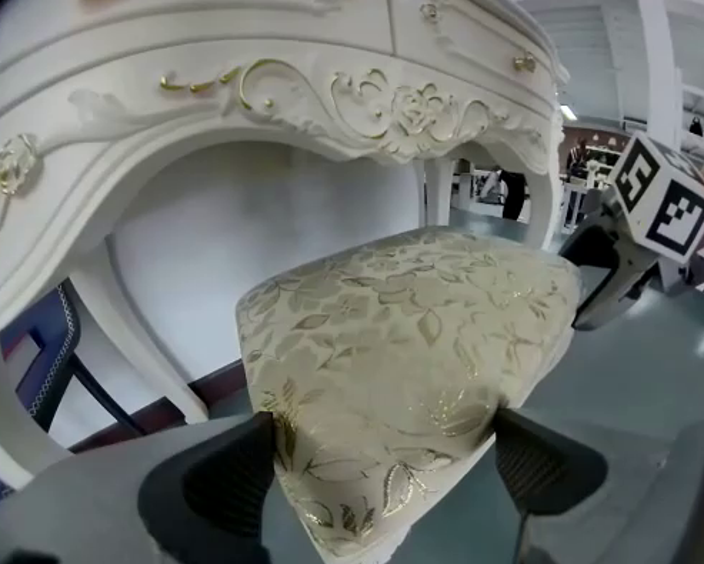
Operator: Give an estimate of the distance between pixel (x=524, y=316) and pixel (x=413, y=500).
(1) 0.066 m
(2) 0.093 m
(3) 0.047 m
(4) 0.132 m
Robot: (4) 0.132 m
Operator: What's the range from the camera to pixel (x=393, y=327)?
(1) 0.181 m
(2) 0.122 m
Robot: (2) 0.122 m
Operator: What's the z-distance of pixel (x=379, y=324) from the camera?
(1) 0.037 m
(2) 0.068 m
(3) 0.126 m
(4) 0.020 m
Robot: (3) 0.126 m
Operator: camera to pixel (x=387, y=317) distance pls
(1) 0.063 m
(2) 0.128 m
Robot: (2) 0.128 m
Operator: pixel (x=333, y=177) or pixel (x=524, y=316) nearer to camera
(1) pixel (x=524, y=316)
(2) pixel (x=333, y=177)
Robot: (1) pixel (x=524, y=316)
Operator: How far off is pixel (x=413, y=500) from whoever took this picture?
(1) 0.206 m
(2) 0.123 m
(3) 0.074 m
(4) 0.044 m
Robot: (3) 0.074 m
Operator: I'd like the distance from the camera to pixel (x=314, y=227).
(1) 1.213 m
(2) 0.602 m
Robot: (2) 0.602 m
